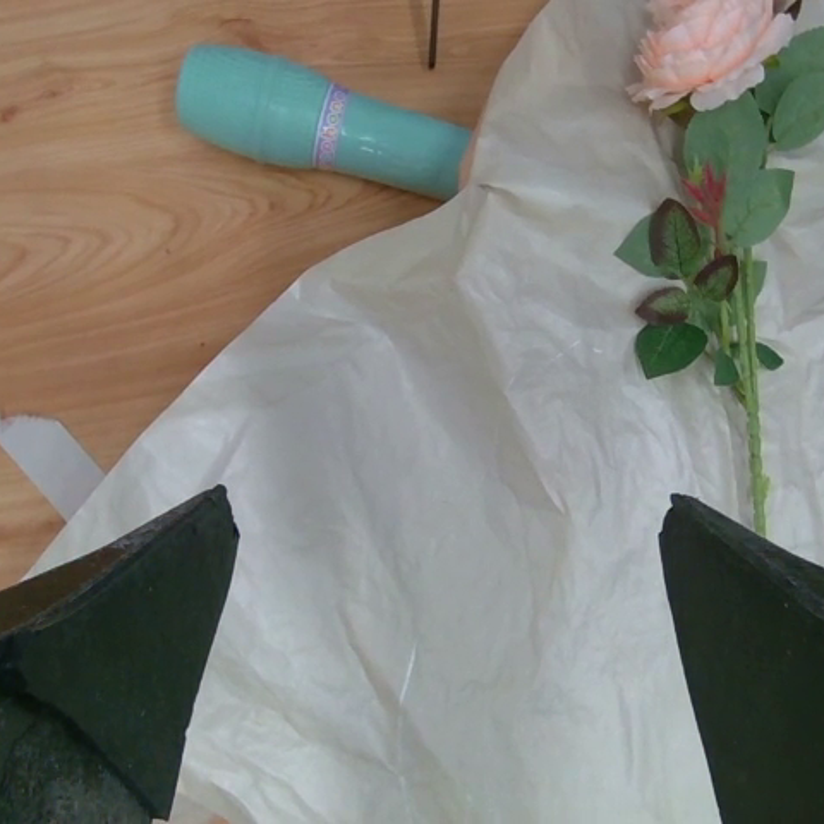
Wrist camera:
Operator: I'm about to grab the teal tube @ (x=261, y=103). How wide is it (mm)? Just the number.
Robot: 37
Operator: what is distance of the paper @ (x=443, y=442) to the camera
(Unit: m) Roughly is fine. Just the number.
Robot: 0.30
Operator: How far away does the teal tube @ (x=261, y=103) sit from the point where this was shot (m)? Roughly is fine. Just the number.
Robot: 0.31
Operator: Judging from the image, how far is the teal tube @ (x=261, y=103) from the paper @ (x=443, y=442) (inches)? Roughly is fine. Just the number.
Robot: 6
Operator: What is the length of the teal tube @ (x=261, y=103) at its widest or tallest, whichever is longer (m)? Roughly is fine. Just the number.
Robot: 0.12
